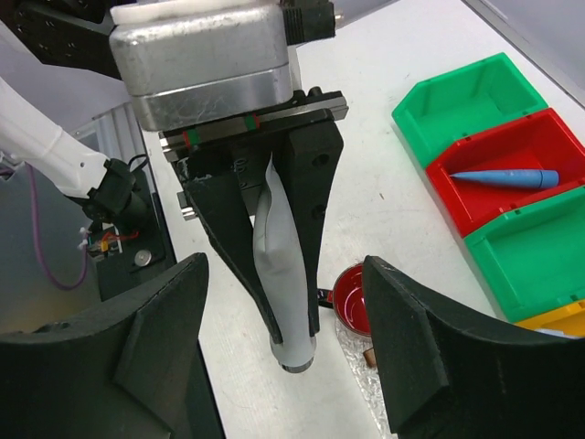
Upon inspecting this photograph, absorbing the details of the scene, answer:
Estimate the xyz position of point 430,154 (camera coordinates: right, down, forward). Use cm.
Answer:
(20.8, -9.6, 53.7)

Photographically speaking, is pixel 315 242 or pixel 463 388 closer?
pixel 463 388

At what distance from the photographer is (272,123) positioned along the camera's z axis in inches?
5.64

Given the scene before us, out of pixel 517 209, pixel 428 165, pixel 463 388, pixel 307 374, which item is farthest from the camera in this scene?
pixel 428 165

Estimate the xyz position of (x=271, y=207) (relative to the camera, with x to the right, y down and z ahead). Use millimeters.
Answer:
(-8, -5, 154)

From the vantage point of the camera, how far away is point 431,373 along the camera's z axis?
78 mm

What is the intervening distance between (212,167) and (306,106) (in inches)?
1.87

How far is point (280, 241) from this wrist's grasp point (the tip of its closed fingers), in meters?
0.01

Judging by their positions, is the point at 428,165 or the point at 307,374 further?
the point at 428,165

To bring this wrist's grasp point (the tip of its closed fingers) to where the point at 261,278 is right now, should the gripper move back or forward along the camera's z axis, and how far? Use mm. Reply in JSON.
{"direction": "forward", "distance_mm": 20}

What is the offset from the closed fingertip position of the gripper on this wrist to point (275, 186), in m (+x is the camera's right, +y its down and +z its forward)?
(-0.004, -0.032, 0.004)

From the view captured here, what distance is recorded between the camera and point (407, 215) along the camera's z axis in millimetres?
552

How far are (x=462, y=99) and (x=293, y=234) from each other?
0.57 meters

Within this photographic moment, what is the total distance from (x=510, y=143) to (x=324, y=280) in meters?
0.34

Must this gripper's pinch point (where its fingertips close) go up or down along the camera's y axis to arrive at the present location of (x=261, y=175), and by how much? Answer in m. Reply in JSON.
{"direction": "up", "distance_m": 0.038}

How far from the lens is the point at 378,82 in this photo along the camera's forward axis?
0.67 metres

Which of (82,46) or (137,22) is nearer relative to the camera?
(137,22)

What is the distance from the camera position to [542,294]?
465 millimetres

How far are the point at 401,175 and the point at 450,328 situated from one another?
53.9 cm

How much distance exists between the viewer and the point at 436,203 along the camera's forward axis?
0.55 m

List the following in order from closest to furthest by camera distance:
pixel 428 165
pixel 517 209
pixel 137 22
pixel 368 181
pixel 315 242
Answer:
pixel 137 22, pixel 315 242, pixel 517 209, pixel 428 165, pixel 368 181

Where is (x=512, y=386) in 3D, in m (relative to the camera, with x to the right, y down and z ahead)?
(0.033, 0.025, 0.054)

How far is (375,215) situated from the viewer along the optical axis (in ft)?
1.84

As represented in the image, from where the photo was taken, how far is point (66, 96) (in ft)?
2.35

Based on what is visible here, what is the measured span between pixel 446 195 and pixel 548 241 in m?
0.15

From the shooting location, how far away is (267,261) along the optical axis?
0.16 m

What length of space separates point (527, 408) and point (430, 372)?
2.7 centimetres
